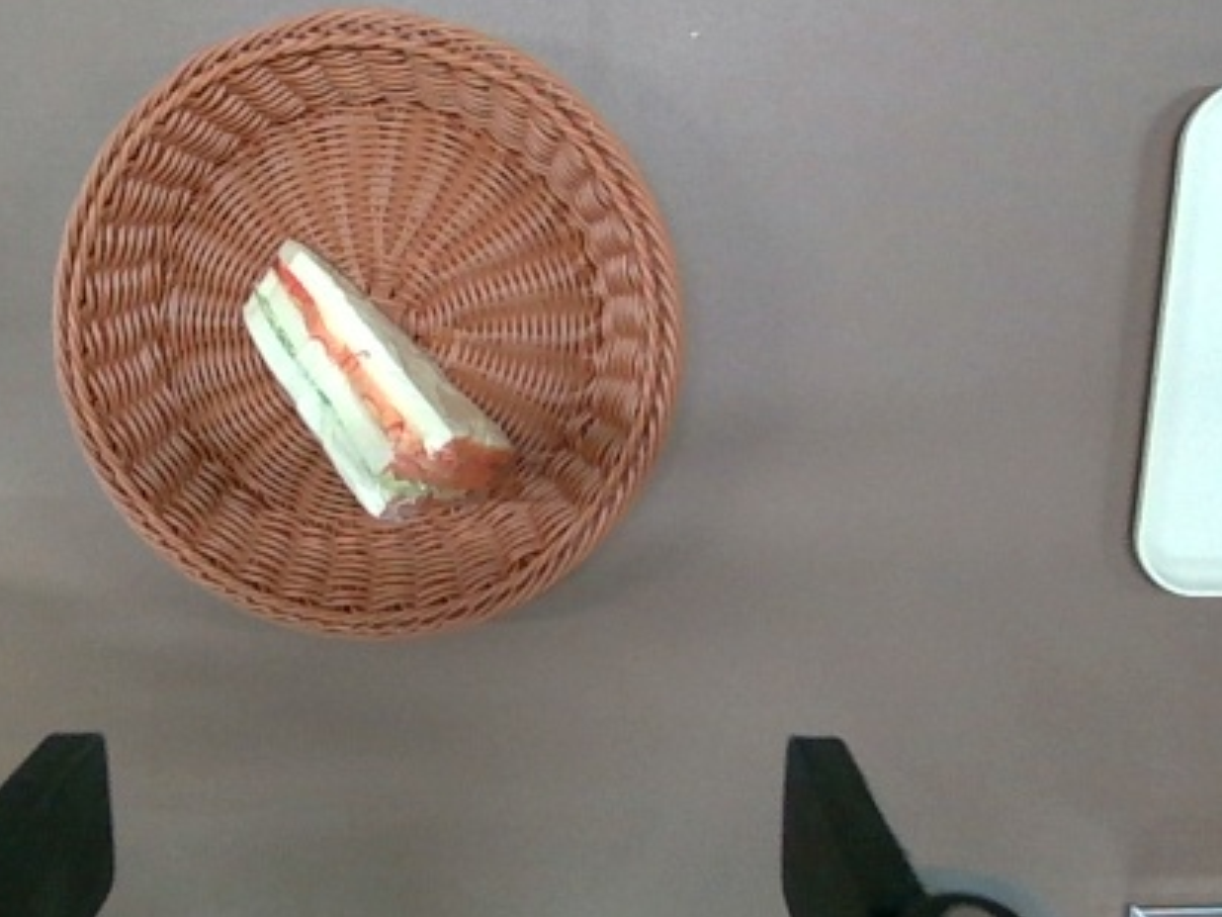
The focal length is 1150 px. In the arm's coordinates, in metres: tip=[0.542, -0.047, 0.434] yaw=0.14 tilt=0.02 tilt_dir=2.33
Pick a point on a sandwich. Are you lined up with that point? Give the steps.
Sandwich: pixel (366, 381)
Spot straight below the gripper: (524, 367)
Offset right in the picture ≈ -0.067 m
Offset up in the picture ≈ 0.005 m
Picture right, in the arm's axes = (cos(yaw), sin(yaw)) = (cos(0.14), sin(0.14)) = (0.990, 0.140)
Picture up, in the arm's axes = (-sin(yaw), cos(yaw)) = (-0.140, 0.990)
Move = offset right × picture right + offset up × picture up = -0.067 × (0.990, 0.140) + 0.005 × (-0.140, 0.990) = (-0.067, -0.004) m
Target = tip + move = (0.542, -0.047) + (-0.067, -0.004) = (0.475, -0.051) m
Distance to move = √((-0.067)² + (-0.004)²) = 0.067 m
Lined up (within 0.02 m)? 0.067 ≥ 0.02, so no
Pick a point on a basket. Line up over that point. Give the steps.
Basket: pixel (161, 161)
Spot straight below the gripper: (524, 367)
Offset right in the picture ≈ -0.169 m
Offset up in the picture ≈ 0.103 m
Picture right, in the arm's axes = (cos(yaw), sin(yaw)) = (cos(0.14), sin(0.14)) = (0.990, 0.140)
Picture up, in the arm's axes = (-sin(yaw), cos(yaw)) = (-0.140, 0.990)
Move = offset right × picture right + offset up × picture up = -0.169 × (0.990, 0.140) + 0.103 × (-0.140, 0.990) = (-0.182, 0.078) m
Target = tip + move = (0.542, -0.047) + (-0.182, 0.078) = (0.360, 0.031) m
Distance to move = √((-0.182)² + 0.078²) = 0.198 m
Lined up already (within 0.02 m)? 0.198 ≥ 0.02, so no
